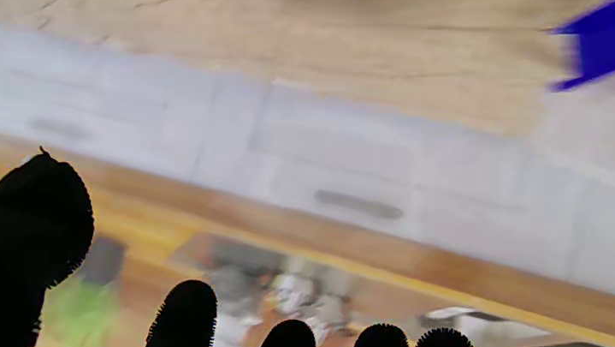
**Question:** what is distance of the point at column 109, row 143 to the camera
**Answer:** approximately 49.7 centimetres

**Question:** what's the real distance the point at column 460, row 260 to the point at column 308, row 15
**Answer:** approximately 25.7 centimetres

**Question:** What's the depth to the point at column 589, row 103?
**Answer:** approximately 34.0 centimetres

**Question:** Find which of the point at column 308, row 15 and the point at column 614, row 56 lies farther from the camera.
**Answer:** the point at column 308, row 15

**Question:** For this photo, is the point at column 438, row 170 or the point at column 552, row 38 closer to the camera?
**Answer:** the point at column 552, row 38

